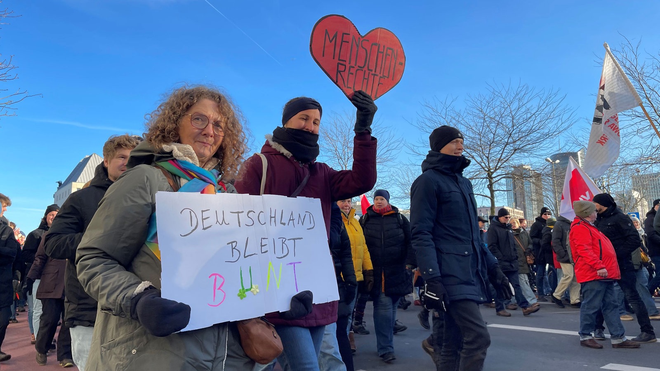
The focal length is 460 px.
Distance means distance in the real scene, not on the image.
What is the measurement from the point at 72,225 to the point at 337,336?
2.48m

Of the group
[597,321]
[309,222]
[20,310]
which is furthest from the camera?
[20,310]

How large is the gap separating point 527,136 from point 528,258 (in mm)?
8368

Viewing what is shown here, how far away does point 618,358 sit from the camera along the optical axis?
5.37 m

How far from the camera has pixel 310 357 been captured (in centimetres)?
242

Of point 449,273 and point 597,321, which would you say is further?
point 597,321

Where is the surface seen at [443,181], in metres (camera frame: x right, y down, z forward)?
(0.94, -0.04, 3.80)

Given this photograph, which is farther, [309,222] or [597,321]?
[597,321]

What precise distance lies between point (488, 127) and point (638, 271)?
35.6 feet

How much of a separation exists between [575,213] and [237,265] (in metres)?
5.89

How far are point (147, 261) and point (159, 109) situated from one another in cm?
68

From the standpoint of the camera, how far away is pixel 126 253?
151 cm

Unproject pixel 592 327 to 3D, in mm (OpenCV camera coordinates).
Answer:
(3392, 1841, 5957)

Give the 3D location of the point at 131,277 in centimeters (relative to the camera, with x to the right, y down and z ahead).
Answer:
(-63, 29, 146)

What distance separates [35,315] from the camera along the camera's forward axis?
262 inches

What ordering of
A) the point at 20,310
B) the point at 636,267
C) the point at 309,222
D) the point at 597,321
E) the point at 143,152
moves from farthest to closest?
the point at 20,310, the point at 636,267, the point at 597,321, the point at 309,222, the point at 143,152

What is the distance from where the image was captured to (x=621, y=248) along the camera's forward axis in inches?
255

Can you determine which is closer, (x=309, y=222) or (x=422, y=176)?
(x=309, y=222)

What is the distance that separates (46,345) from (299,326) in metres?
4.93

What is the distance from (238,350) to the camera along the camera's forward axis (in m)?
1.65

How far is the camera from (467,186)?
3973mm

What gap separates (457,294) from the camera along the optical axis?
11.2 ft

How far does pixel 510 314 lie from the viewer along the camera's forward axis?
8.79 meters
